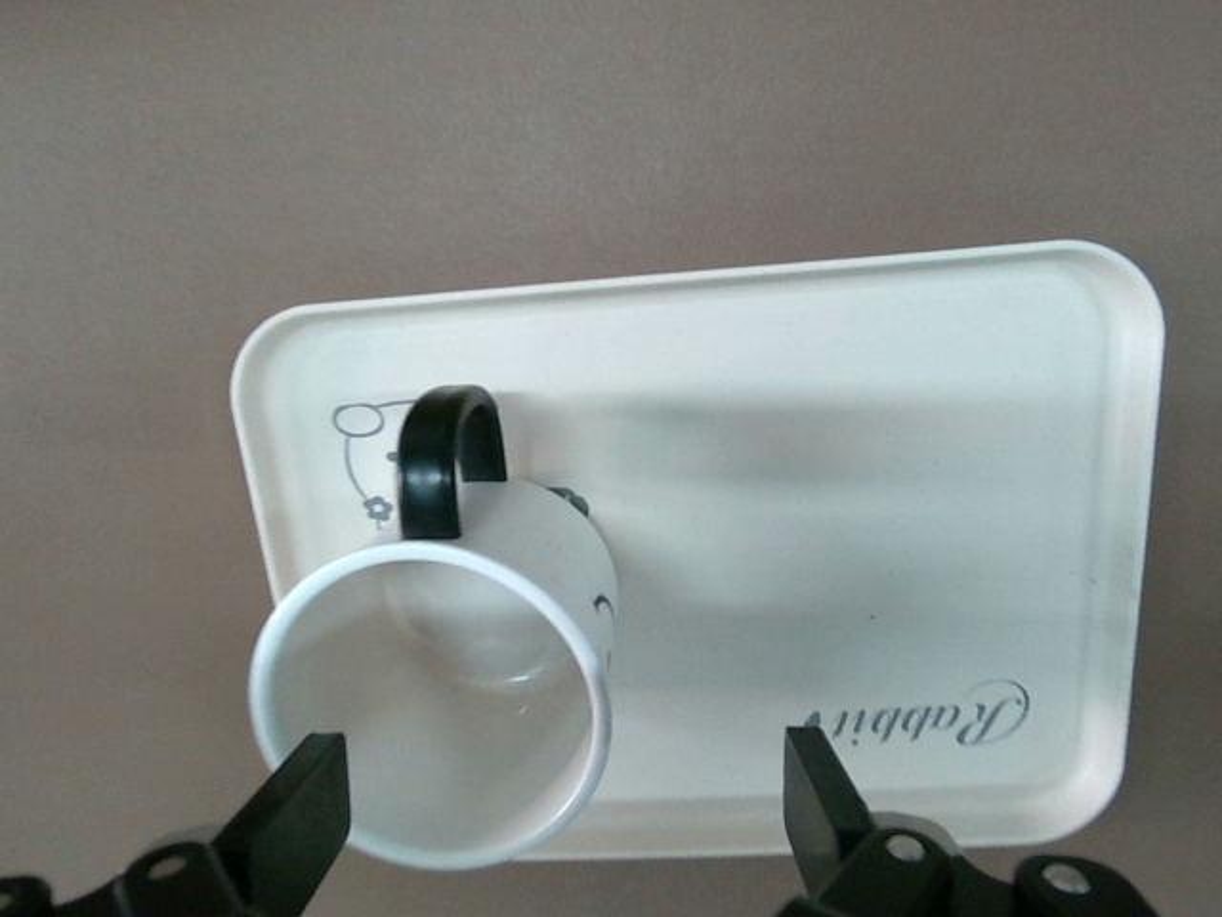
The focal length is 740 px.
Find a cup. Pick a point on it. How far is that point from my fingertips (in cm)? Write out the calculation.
Where the fingertips would meet: pixel (570, 746), depth ≈ 16.4 cm
Cup: pixel (451, 644), depth ≈ 27.6 cm
Ahead = object depth − fingertip depth = 27.6 − 16.4 = 11.2 cm
Right of the fingertips ≈ -5.1 cm
Down from the fingertips ≈ 0.4 cm
Distance = √(ahead² + right² + down²) = √(11.2² + (-5.1)² + 0.4²) = 12.3 cm
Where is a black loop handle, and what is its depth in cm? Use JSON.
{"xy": [451, 428], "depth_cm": 19.8}
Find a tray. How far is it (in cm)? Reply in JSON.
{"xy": [863, 472], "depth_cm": 26.0}
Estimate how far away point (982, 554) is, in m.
0.264
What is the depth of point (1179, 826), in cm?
28.9
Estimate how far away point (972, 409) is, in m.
0.253
